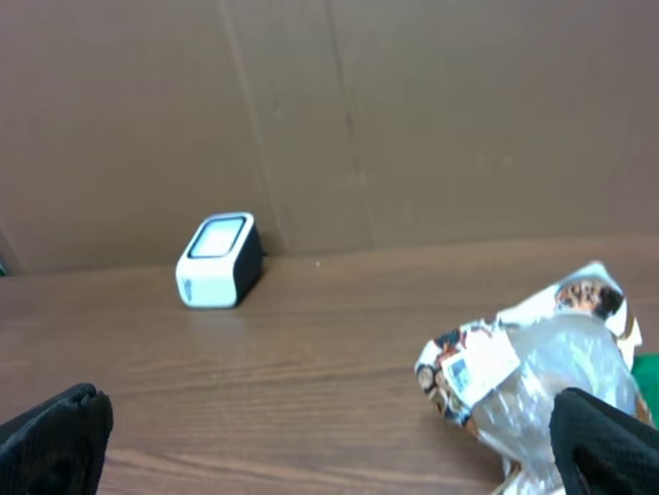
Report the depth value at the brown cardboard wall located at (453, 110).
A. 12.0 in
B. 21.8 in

B

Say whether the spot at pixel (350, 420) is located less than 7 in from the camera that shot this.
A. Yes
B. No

B

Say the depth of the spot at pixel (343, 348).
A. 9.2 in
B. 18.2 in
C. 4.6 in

B

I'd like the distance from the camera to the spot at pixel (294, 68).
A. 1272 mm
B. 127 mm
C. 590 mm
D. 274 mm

C

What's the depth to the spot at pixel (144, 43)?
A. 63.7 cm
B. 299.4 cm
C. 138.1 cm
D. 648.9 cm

A

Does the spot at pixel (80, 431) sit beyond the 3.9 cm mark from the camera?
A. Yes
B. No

A

